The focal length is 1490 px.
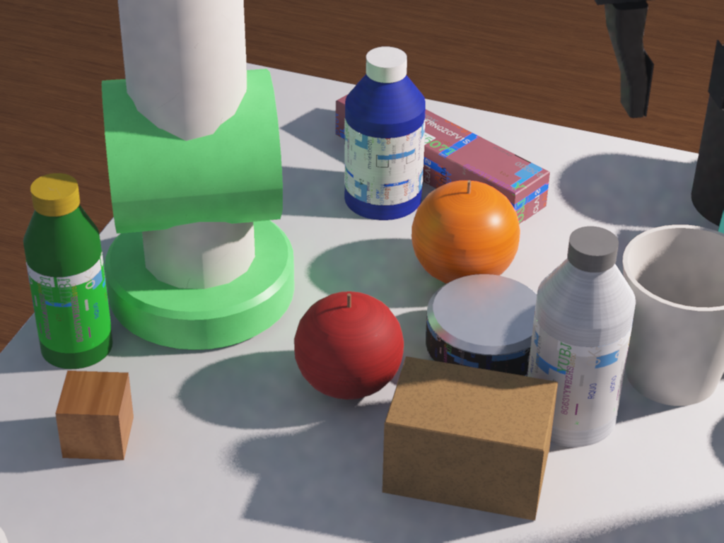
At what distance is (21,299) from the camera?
2234mm

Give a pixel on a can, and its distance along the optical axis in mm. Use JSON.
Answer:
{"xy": [482, 324], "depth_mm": 1015}

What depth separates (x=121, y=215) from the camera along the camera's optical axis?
980 millimetres

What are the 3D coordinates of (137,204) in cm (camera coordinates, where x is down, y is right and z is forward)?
(-4.4, -14.7, 97.4)

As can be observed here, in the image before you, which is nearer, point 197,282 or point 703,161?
point 197,282

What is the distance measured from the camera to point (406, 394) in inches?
36.22

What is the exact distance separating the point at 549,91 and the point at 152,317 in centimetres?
179.2

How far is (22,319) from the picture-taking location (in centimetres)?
219.7

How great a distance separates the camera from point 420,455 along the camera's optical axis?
911mm

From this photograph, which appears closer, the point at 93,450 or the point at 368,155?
the point at 93,450

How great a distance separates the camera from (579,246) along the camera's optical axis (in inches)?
35.50

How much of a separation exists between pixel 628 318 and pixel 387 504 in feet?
0.62

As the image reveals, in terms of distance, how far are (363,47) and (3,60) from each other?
67.2 centimetres

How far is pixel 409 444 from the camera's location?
2.977 feet

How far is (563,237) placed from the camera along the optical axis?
1.15 meters

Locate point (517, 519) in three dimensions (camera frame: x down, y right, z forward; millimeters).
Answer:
(154, 97, 924)

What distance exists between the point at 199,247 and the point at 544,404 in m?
0.27

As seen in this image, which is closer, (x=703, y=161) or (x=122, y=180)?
(x=122, y=180)
